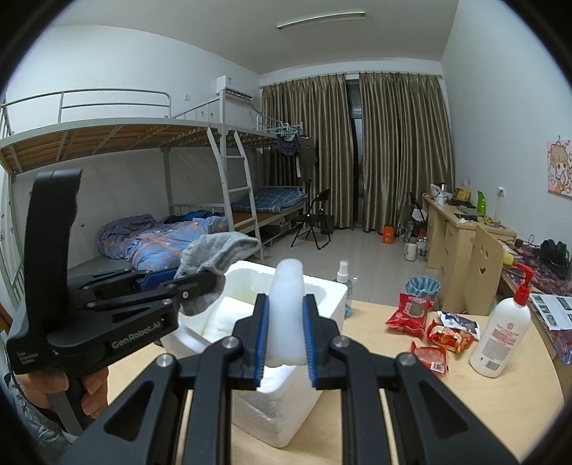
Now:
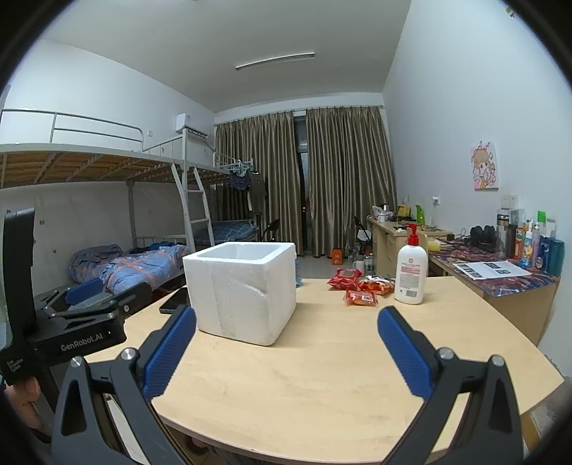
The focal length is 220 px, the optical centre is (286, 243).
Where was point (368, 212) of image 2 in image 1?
[424, 189]
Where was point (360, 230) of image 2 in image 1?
[415, 209]
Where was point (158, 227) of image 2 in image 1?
[197, 193]
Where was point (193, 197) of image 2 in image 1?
[234, 162]
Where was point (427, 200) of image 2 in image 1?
[491, 188]
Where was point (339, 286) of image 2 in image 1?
[402, 329]
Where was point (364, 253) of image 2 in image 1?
[418, 236]
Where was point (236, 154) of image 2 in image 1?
[284, 117]
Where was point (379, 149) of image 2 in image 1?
[438, 122]
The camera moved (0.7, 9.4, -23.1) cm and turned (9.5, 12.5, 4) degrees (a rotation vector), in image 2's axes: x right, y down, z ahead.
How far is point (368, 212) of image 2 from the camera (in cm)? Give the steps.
Match in image 1: (424, 189)
Lens distortion: too large to triangulate
Depth by eye ≈ 354.5 cm
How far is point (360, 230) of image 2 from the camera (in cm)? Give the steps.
Match in image 1: (415, 209)
Lens distortion: too large to triangulate
Depth by eye ≈ 310.8 cm
